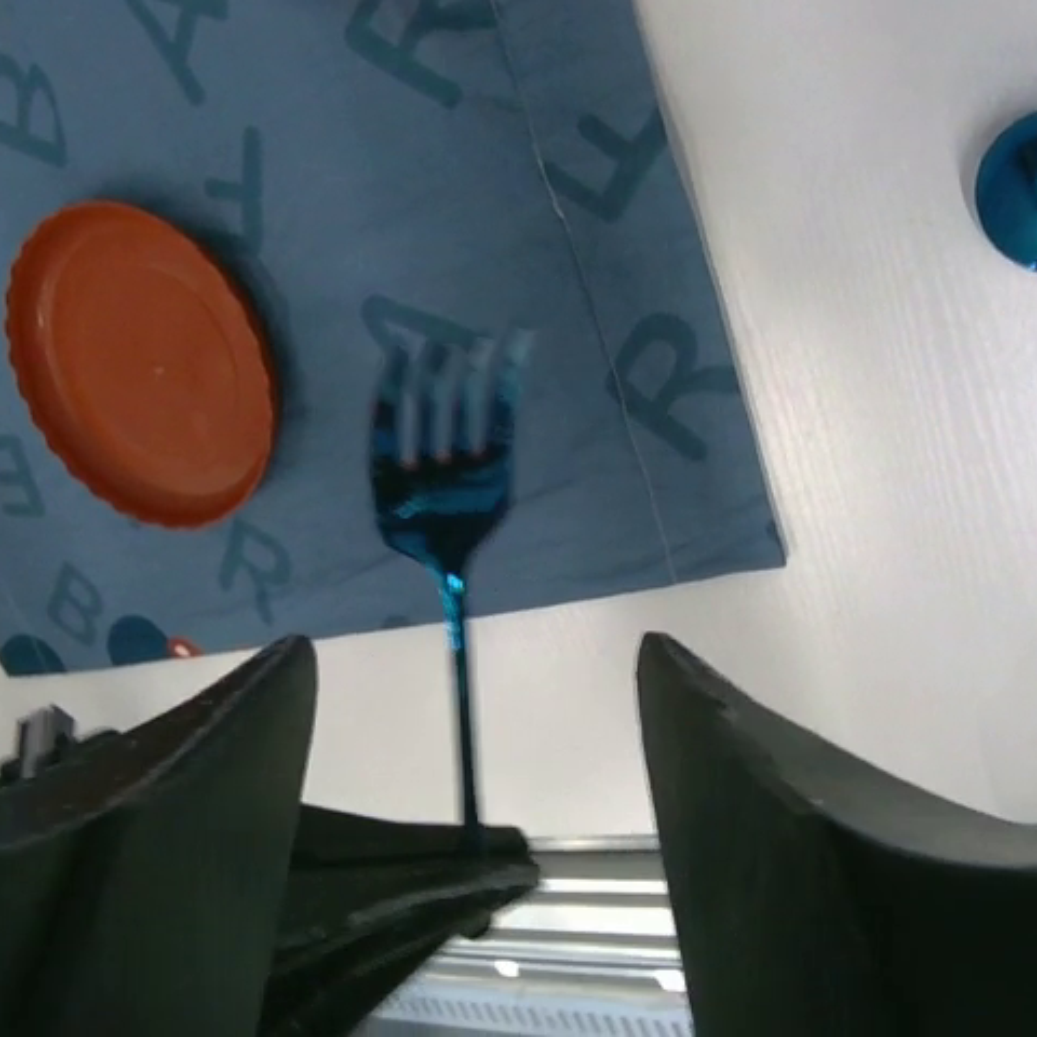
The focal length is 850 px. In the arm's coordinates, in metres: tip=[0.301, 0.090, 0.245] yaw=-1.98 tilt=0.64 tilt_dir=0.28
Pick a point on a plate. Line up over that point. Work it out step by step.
Plate: pixel (139, 364)
Where the gripper would land: (720, 381)
Error right in the image ≈ -0.310 m
Error up in the image ≈ -0.023 m (measured in the arm's xy plane; from this camera angle, the point appears above the landing spot)
Image right, in the arm's axes = (cos(yaw), sin(yaw)) = (cos(-1.98), sin(-1.98)) = (-0.398, -0.917)
Image up, in the arm's axes = (-sin(yaw), cos(yaw)) = (0.917, -0.398)
Move = error right × image right + error up × image up = -0.310 × (-0.398, -0.917) + (-0.023) × (0.917, -0.398) = (0.102, 0.293) m
New position = tip + move = (0.301, 0.090) + (0.102, 0.293) = (0.403, 0.383) m
Length of the move = √(0.102² + 0.293²) = 0.310 m
Already lined up (within 0.02 m)? 0.310 ≥ 0.02, so no
